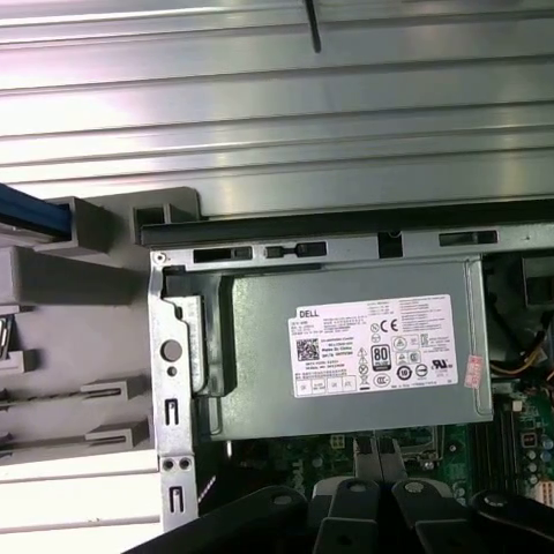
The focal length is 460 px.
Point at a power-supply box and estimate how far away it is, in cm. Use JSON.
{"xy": [353, 347], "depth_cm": 21.5}
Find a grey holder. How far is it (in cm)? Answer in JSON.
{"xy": [77, 300], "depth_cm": 29.0}
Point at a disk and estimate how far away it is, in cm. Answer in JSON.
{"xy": [15, 215], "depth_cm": 28.0}
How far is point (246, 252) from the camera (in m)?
0.21
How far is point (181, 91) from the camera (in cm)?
38.1
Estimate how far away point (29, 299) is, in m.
0.24
